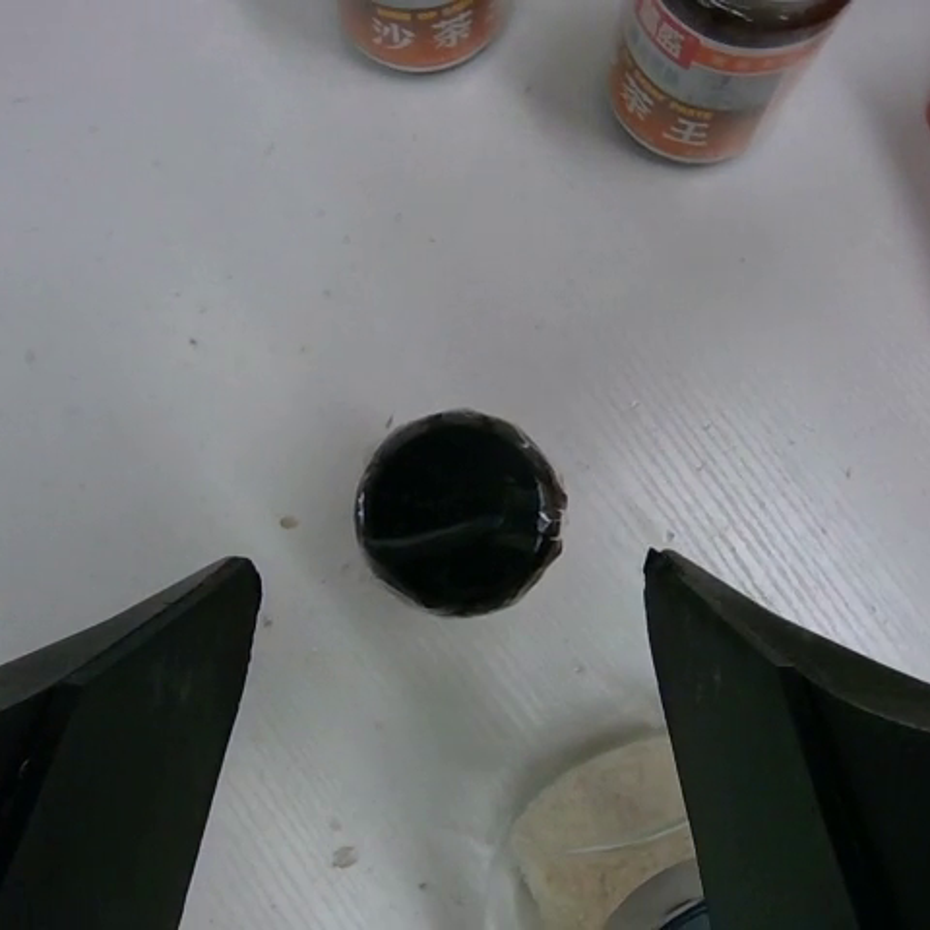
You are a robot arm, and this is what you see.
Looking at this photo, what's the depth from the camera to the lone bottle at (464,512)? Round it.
Roughly 15 cm from the viewpoint.
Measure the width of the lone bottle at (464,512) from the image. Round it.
About 4 cm, judging by the image.
